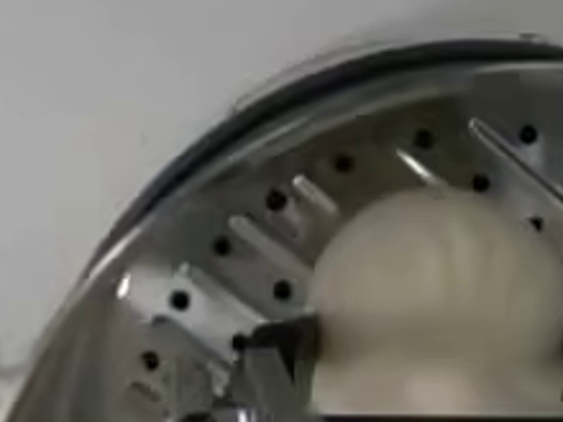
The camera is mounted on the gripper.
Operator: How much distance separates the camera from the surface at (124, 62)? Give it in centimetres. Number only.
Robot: 42
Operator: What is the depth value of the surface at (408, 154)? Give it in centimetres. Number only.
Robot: 28
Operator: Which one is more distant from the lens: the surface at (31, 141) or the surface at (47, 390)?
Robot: surface at (31, 141)
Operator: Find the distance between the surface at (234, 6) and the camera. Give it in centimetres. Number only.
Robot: 41
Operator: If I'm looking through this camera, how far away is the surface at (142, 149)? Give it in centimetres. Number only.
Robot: 43
